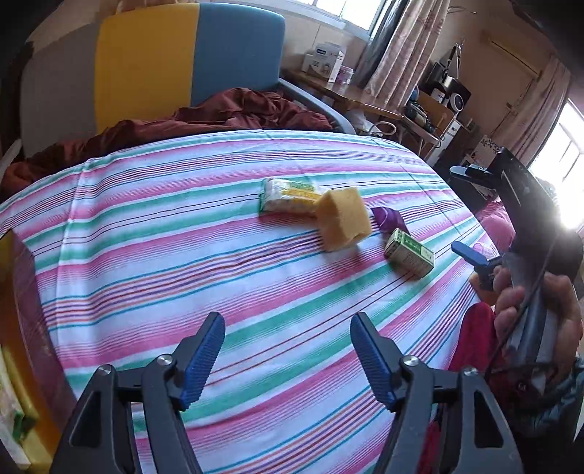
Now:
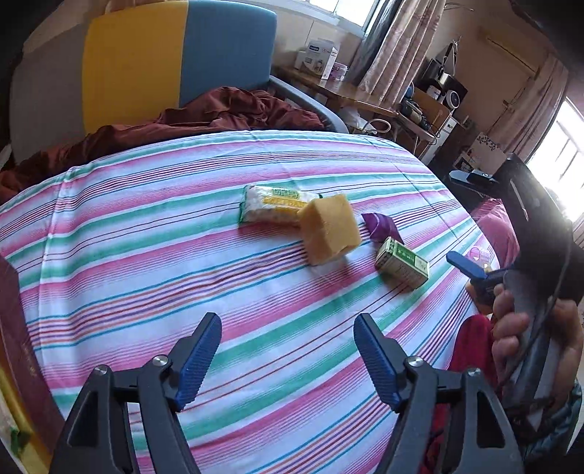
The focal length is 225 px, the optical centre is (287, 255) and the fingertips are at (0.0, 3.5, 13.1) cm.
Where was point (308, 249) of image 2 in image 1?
[324, 237]
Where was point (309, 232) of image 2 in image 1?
[325, 220]
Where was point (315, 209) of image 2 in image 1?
[330, 200]
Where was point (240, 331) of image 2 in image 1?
[262, 308]
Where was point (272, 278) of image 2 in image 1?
[291, 261]
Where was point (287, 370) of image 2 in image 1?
[306, 346]
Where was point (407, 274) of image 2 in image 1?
[414, 262]
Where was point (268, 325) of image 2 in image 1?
[288, 304]
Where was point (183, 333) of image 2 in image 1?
[206, 310]
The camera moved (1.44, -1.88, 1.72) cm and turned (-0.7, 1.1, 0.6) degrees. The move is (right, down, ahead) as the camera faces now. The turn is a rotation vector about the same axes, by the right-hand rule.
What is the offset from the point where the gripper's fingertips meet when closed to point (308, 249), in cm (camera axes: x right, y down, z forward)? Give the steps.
In image 1: (324, 237)
Lens distortion: too large to triangulate
Depth ≈ 23.7 cm
Right of the camera ≈ 2.3 cm
Down from the camera ≈ -0.5 cm
From the fingertips = (right, down, depth) − fingertips = (2.3, -0.5, 23.7) − (0.0, 3.5, 13.1) = (2.3, -4.0, 10.6) cm
Is that point where the fingertips would close? no
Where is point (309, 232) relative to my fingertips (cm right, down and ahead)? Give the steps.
In image 1: (325, 220)
Lens distortion: small
Without the rotation = (325, 220) rotated by (0.7, -1.1, -0.6) degrees = (320, 217)
Parallax in y = 217 − 232 = -15 px
Pixels from centre = 217 − 255 = -38 px
Depth = (focal length × move down − pixels from centre × move ahead) / parallax = (225 × (-1.88) − (-38) × 1.72) / (-15) = (-423 − (-65.36)) / (-15) = -357.64 / (-15) = 23.8 cm
Right of the camera = (x − centre x) × depth / focal length = (309 − 287) × 23.8 / 225 = 2.3 cm
Down from the camera = (y − centre y) × depth / focal length = (232 − 255) × 23.8 / 225 = -2.4 cm
From the fingertips = (right, down, depth) − fingertips = (2.3, -2.4, 23.8) − (0.0, 3.5, 13.1) = (2.3, -5.9, 10.7) cm
Is that point where the fingertips would close? no
